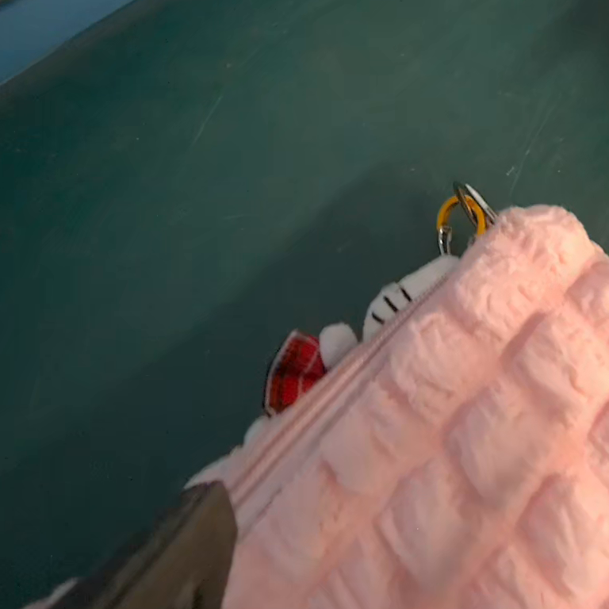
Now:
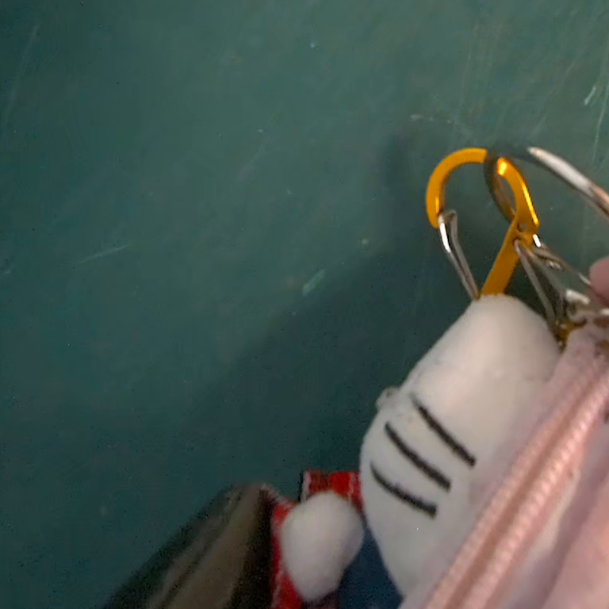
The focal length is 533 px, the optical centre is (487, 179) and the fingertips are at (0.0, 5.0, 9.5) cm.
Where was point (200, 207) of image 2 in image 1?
[288, 192]
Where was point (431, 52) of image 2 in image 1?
[428, 137]
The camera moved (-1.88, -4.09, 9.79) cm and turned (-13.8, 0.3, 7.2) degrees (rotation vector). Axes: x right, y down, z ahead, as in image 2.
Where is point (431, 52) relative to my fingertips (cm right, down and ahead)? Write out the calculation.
Same point in image 1: (428, 137)
Lens distortion: small
With the camera's turn undone = (428, 137) rotated by (13.8, -0.3, -7.2) degrees = (409, 11)
Shift in y = 11 - 52 = -41 px
Pixels from centre = 11 - 179 = -168 px
Depth = (focal length * move down - pixels from centre * move ahead) / shift = (533 * (-4.09) - (-168) * 9.79) / (-41) = (-2179.97 - (-1644.72)) / (-41) = -535.25 / (-41) = 13.1 cm
Right of the camera: about -1.4 cm
Down from the camera: about -2.9 cm
Offset = (right, down, depth) - fingertips = (-1.4, -2.9, 13.1) - (0.0, 5.0, 9.5) = (-1.4, -7.9, 3.6) cm
Between the fingers? no
